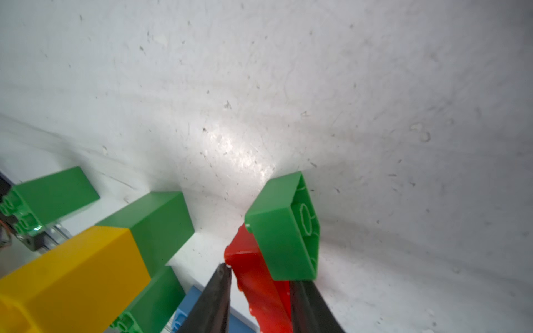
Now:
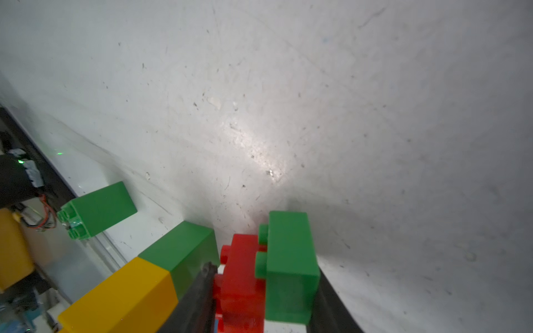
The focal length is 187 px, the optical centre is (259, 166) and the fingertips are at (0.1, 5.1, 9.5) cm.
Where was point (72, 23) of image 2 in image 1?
out of view
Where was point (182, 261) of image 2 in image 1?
[145, 218]
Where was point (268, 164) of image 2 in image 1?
[224, 95]
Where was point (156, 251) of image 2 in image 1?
[114, 217]
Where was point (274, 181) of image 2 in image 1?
[233, 114]
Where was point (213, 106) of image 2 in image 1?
[160, 45]
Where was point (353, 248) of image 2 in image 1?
[320, 166]
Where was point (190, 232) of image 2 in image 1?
[156, 198]
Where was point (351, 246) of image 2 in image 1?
[316, 163]
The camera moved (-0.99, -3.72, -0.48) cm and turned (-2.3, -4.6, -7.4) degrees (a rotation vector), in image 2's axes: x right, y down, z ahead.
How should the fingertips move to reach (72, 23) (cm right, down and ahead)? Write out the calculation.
Same point in image 1: out of view, so can't triangulate
Depth ≈ 13.4 cm
Right of the camera ≈ -13.5 cm
Down from the camera ≈ -9.6 cm
Offset = (right, down, depth) - fingertips = (-13.5, -9.6, 13.4) - (0.1, 5.1, 9.5) = (-13.6, -14.7, 3.9) cm
Would closing now pinch that exact spot? no
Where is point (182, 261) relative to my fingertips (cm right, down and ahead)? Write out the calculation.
Same point in image 1: (145, 218)
Lens distortion: small
Corrected for the turn = (145, 218) rotated by (2.3, 4.6, 7.4) degrees = (161, 195)
Disparity in y = 195 - 261 = -66 px
Pixels from centre = 195 - 166 = 29 px
Depth = (focal length · move down - pixels from centre · move ahead) / disparity = (187 · (-3.72) - 29 · (-0.48)) / (-66) = (-695.64 - (-13.92)) / (-66) = -681.72 / (-66) = 10.3 cm
Right of the camera ≈ -4.2 cm
Down from the camera ≈ 4.9 cm
Offset = (right, down, depth) - fingertips = (-4.2, 4.9, 10.3) - (0.1, 5.1, 9.5) = (-4.3, -0.2, 0.8) cm
Would closing now pinch that exact spot? maybe
